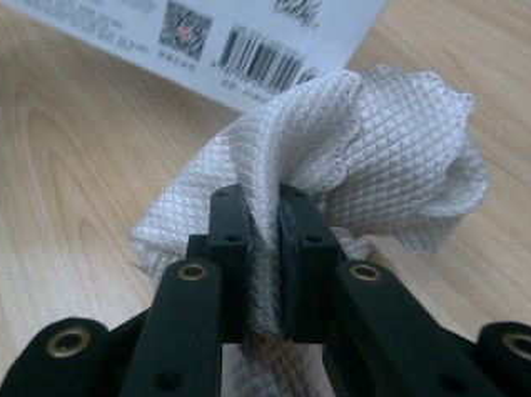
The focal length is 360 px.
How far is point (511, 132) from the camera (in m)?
0.18
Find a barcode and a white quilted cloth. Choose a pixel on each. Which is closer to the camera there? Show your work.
Barcode: at (257, 60), depth ≈ 14.4 cm
White quilted cloth: at (358, 137), depth ≈ 10.2 cm
Comparison: 10.2 < 14.4
Closer: white quilted cloth
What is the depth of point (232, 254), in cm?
7.6
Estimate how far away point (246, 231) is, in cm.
8.1
